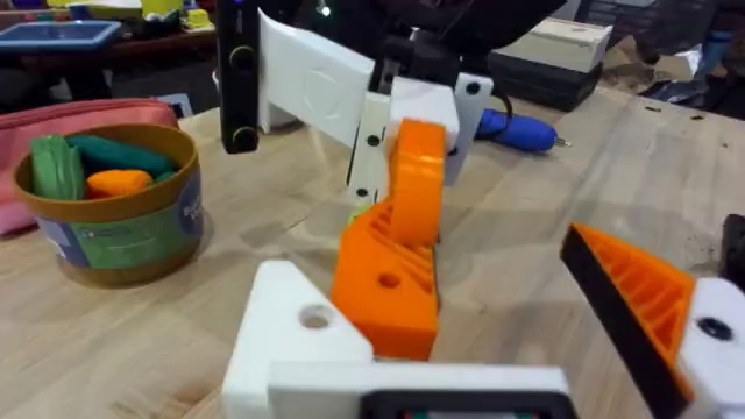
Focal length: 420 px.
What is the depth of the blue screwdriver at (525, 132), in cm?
57.8
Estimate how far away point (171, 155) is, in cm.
42.3
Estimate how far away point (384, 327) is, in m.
0.146
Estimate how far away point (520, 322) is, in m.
0.366
